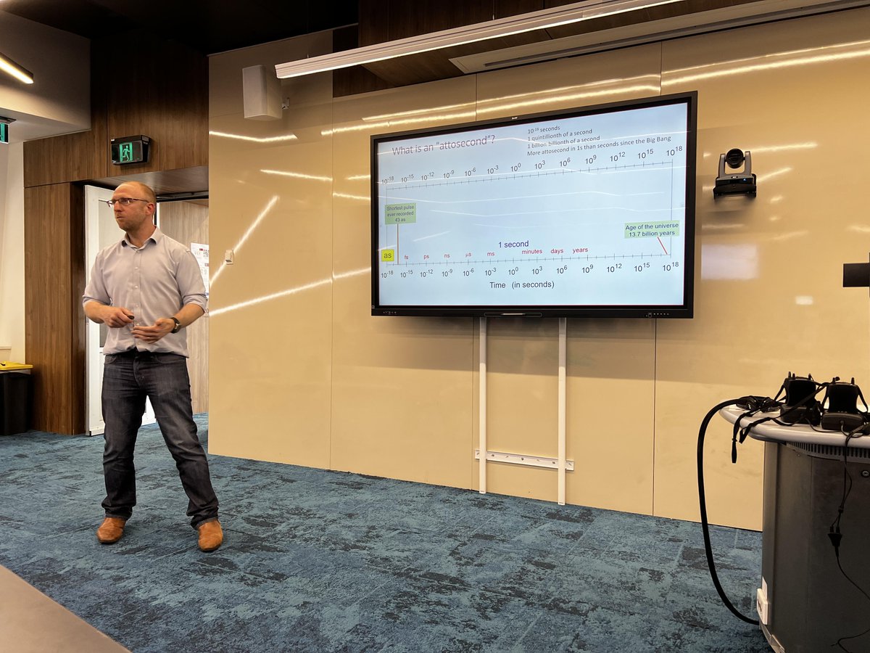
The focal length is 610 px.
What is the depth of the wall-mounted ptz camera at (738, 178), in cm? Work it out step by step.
Edges: (734, 148), (734, 196)
Real size ≈ 22.4 cm
Apparent size = 196 − 148 = 48 px
Distance = focal length × real size / apparent size = 610 × 22.4 / 48 = 284.7 cm
